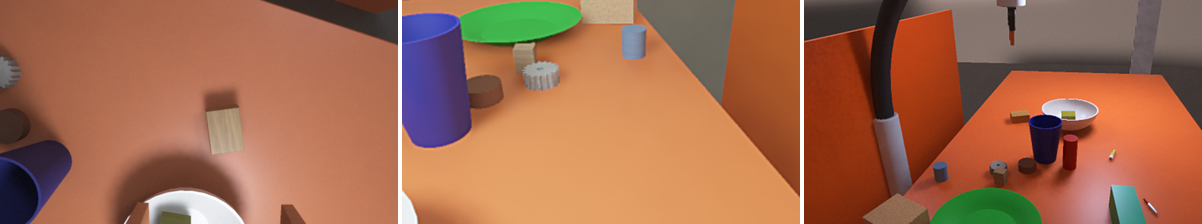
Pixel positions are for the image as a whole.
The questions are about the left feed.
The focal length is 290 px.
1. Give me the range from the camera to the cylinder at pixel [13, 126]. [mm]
Around 383 mm
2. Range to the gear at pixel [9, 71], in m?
Around 0.372 m
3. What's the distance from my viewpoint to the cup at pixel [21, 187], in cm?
Around 37.8 cm
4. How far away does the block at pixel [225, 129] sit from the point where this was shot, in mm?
Around 381 mm
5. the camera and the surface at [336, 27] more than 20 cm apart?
Yep
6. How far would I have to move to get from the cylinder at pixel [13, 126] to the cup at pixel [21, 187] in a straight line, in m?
Around 0.082 m
